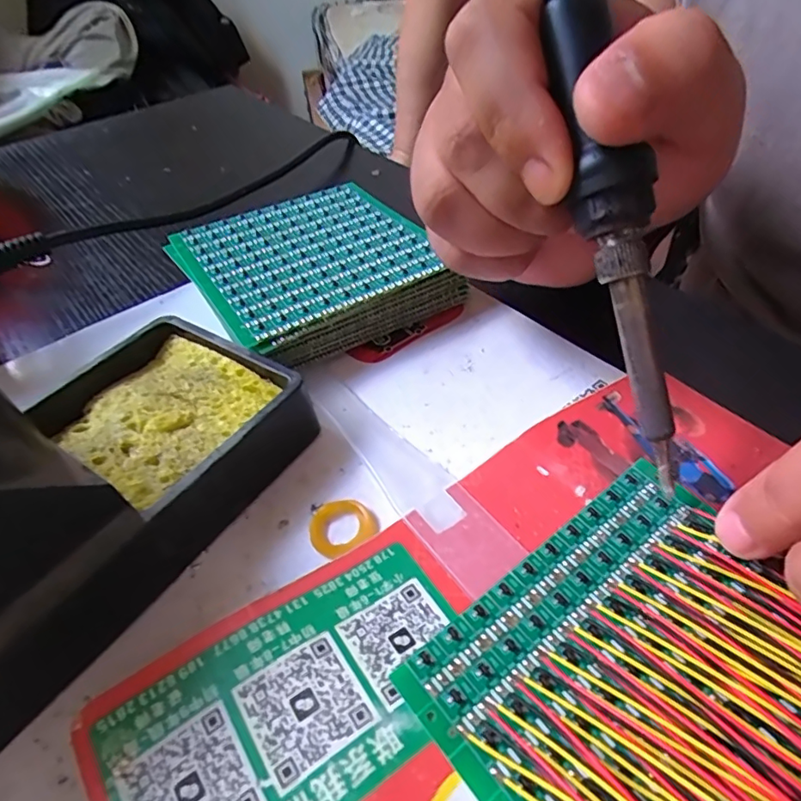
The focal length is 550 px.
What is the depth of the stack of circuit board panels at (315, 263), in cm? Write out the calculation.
Edge pixels: (165, 247), (467, 292)
True span ~ 13.4 cm
Span in the image = sqrt((467 - 165)**2 + (292 - 247)**2) = 305 px
Distance = focal length * true span / span in the image = 550 * 13.4 / 305 = 24.2 cm
